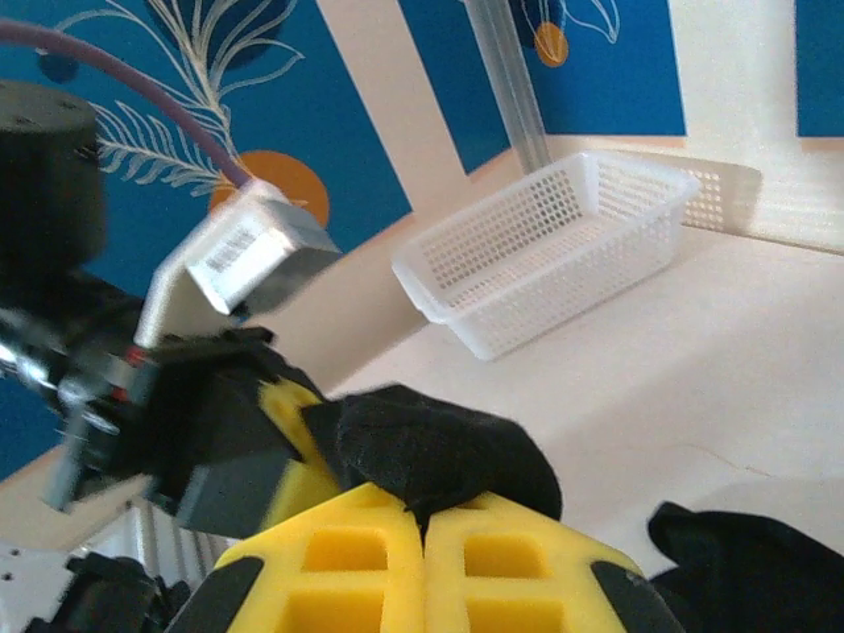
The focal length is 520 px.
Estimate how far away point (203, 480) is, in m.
0.190
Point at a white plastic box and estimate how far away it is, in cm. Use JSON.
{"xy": [587, 224], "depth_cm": 78.6}
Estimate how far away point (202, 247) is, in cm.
19.3
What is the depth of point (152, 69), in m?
0.575
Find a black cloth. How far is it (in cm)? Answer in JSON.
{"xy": [748, 574], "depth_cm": 31.2}
